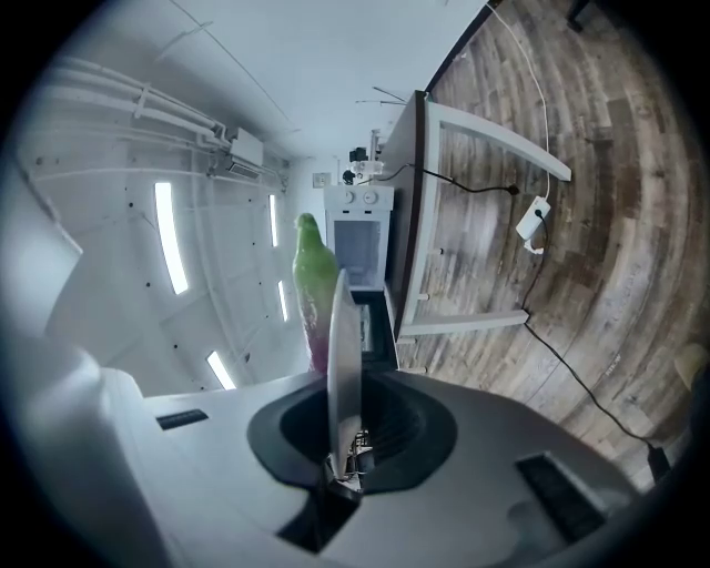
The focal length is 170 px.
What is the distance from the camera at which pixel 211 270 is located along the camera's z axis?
7.888 ft

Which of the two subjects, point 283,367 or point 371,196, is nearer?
point 371,196

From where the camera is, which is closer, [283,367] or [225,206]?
[225,206]

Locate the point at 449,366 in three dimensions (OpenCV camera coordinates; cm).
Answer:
(89.4, 82.2, 138.2)

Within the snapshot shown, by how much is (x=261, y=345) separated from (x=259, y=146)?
14.975 ft

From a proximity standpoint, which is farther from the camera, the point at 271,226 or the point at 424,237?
the point at 271,226

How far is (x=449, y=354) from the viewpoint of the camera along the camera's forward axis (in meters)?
1.413

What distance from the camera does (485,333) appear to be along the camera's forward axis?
0.984m

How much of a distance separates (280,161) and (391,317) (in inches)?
198.57

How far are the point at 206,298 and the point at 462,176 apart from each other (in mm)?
3975

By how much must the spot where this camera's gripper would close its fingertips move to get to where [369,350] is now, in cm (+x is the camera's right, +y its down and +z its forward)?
(4.8, 15.8, 38.2)

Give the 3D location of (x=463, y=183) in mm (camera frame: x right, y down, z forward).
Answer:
(944, -864, 1214)

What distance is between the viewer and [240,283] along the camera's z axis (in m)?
3.223

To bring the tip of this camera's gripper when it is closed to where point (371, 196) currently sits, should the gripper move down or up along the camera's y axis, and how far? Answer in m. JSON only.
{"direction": "up", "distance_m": 0.331}

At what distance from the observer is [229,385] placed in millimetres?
2038

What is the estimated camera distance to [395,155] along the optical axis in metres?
0.567

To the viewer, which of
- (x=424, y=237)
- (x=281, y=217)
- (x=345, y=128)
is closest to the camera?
(x=424, y=237)

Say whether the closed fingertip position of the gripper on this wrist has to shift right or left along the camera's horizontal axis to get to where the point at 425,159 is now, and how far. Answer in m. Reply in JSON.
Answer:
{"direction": "right", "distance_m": 0.194}

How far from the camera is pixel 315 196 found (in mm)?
4332

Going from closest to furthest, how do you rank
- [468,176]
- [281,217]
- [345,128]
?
[468,176] < [345,128] < [281,217]

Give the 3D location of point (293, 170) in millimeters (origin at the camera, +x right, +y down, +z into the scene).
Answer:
(-1760, -3093, 4017)

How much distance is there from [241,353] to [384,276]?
394.8cm

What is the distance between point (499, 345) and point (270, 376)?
4815 millimetres

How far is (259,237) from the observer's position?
378.5 centimetres

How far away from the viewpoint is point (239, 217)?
2.988m

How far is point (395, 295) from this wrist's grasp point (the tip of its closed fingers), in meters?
0.518

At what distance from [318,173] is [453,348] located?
489.6 centimetres
